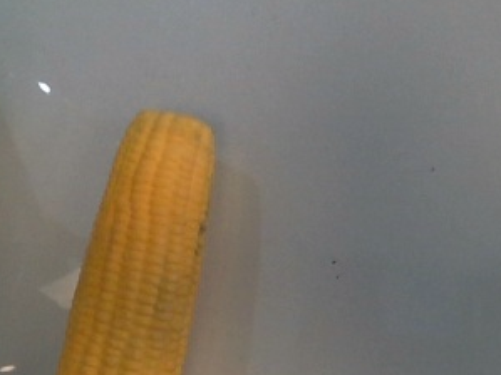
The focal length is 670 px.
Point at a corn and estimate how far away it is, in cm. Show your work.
Location: (134, 297)
Endpoints: (75, 288), (195, 312)
Size in pixels = sqrt((195 - 75)**2 + (312 - 288)**2) = 122 px
True size ~ 4.8 cm
Distance = focal length * true size / size in pixels = 670 * 4.8 / 122 = 26.4 cm
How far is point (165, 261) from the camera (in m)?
0.257
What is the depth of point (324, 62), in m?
0.294
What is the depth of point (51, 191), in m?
0.327
